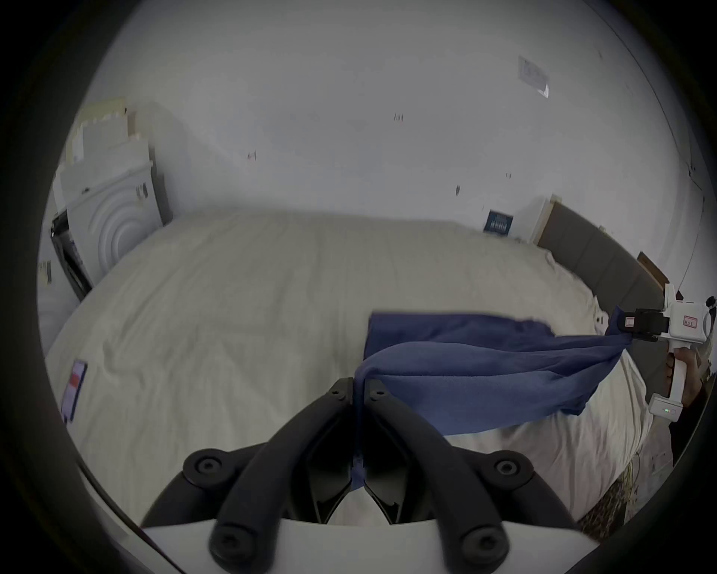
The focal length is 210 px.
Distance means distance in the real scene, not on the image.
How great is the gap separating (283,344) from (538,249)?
4.052ft

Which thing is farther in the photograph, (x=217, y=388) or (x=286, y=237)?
(x=286, y=237)

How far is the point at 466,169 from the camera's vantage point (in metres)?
0.813

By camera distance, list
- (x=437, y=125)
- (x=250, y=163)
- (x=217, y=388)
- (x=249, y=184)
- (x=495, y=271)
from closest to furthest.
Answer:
(x=217, y=388) < (x=495, y=271) < (x=437, y=125) < (x=250, y=163) < (x=249, y=184)

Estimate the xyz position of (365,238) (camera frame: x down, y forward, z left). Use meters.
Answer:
(-0.165, 0.707, -0.020)

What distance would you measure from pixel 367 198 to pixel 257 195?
535mm

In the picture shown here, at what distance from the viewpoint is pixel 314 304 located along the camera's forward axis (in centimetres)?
43.2

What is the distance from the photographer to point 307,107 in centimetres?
65.2

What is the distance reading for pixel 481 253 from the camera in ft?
2.390

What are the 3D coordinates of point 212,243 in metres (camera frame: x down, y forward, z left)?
(-0.148, 0.596, 0.495)

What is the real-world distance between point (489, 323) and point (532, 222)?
103.9cm

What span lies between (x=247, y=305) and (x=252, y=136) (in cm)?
81.7

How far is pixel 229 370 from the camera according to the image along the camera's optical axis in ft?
0.954

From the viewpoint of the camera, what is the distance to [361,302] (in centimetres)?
45.3

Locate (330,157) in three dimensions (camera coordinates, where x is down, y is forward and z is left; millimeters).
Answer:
(-562, 803, 125)

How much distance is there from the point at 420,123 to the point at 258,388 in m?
1.037

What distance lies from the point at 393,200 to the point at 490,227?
0.570 m

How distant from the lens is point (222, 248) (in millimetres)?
575

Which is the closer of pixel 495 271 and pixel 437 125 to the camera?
pixel 495 271

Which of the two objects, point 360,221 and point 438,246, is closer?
point 438,246

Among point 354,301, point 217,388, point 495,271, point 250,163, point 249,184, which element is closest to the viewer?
point 217,388

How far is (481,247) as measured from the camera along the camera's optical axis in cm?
76.4

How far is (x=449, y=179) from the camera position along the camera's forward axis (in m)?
0.852
